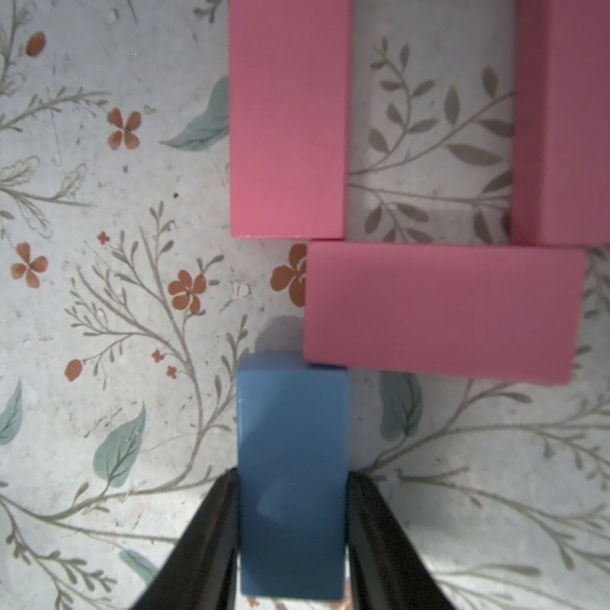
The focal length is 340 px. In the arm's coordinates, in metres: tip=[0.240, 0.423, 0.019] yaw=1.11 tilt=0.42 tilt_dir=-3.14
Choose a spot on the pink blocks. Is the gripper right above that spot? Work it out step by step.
Pink blocks: pixel (443, 311)
Going straight down, the gripper lands at: (299, 494)
Error right in the picture: about 0.034 m
Error up in the picture: about 0.050 m
Picture right, in the arm's axes = (cos(yaw), sin(yaw)) = (cos(1.11), sin(1.11)) = (0.445, 0.896)
Picture up, in the arm's axes = (-sin(yaw), cos(yaw)) = (-0.896, 0.445)
Move = error right * picture right + error up * picture up = 0.034 * (0.445, 0.896) + 0.050 * (-0.896, 0.445) = (-0.030, 0.053) m
New position = tip + move = (0.240, 0.423) + (-0.030, 0.053) = (0.210, 0.476) m
Distance to move = sqrt((-0.030)^2 + 0.053^2) = 0.061 m
Lined up (within 0.02 m)? 0.061 >= 0.02, so no
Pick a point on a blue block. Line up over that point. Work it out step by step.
Blue block: pixel (294, 413)
Going straight down, the gripper lands at: (299, 494)
Error right in the picture: about 0.000 m
Error up in the picture: about 0.025 m
Picture right, in the arm's axes = (cos(yaw), sin(yaw)) = (cos(1.11), sin(1.11)) = (0.445, 0.896)
Picture up, in the arm's axes = (-sin(yaw), cos(yaw)) = (-0.896, 0.445)
Move = error right * picture right + error up * picture up = 0.000 * (0.445, 0.896) + 0.025 * (-0.896, 0.445) = (-0.022, 0.011) m
New position = tip + move = (0.240, 0.423) + (-0.022, 0.011) = (0.218, 0.434) m
Distance to move = sqrt((-0.022)^2 + 0.011^2) = 0.025 m
Lined up before moving (within 0.02 m)? 0.025 >= 0.02, so no
